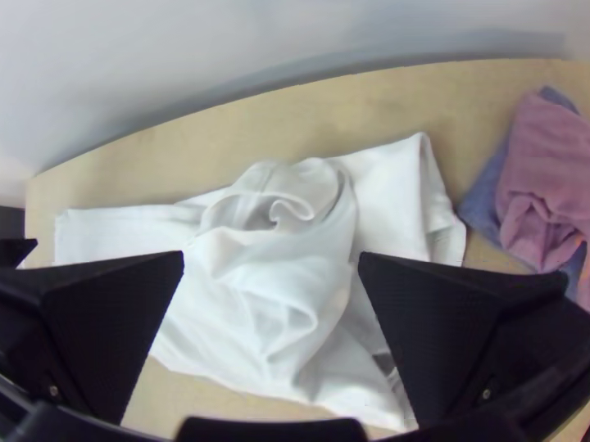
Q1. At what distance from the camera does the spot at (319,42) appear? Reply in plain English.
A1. 25.7 centimetres from the camera.

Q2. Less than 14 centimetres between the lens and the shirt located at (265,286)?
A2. no

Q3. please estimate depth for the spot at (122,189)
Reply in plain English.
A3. Roughly 34.0 centimetres from the viewpoint.

